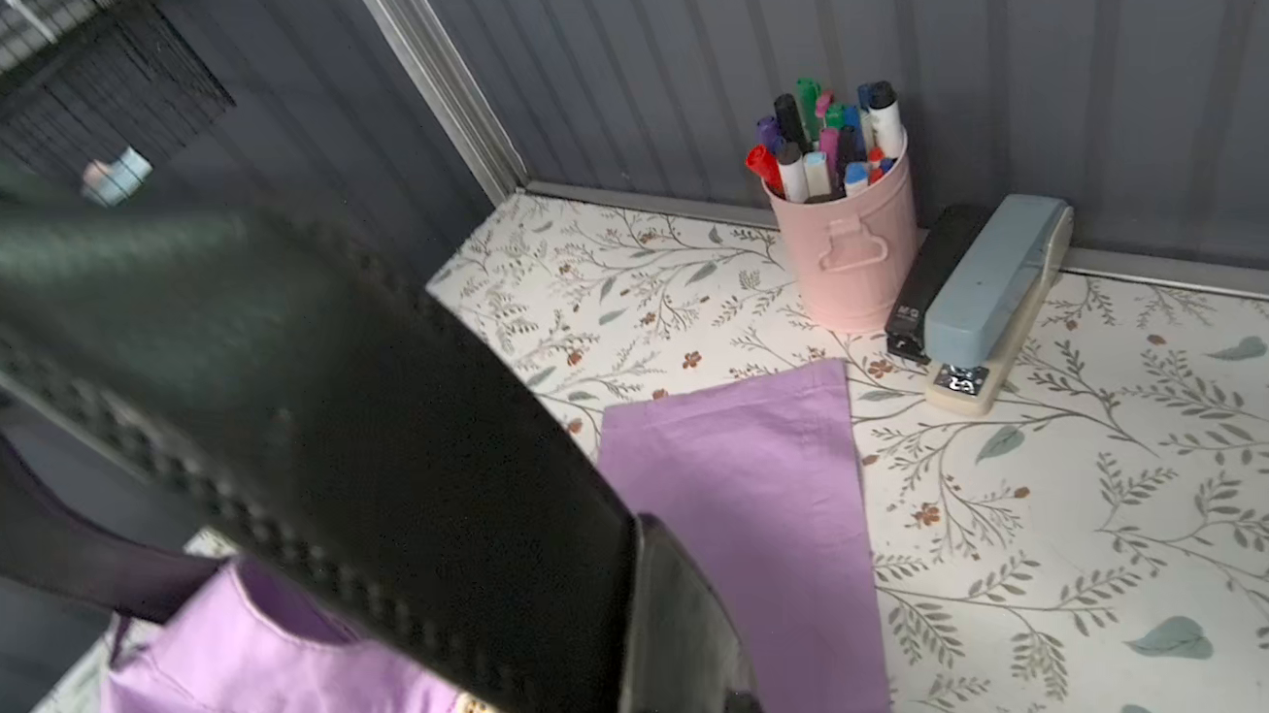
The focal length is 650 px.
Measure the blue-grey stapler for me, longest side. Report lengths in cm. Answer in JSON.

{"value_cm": 14.2}

